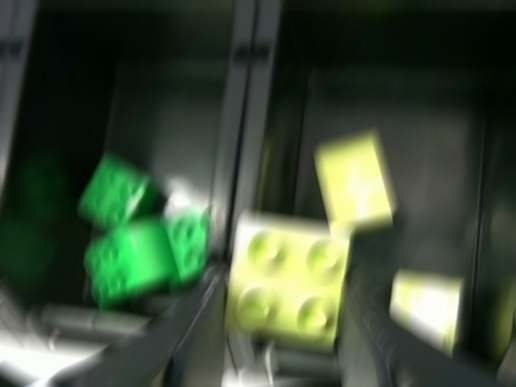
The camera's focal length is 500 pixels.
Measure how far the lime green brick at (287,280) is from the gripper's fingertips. 12 mm.
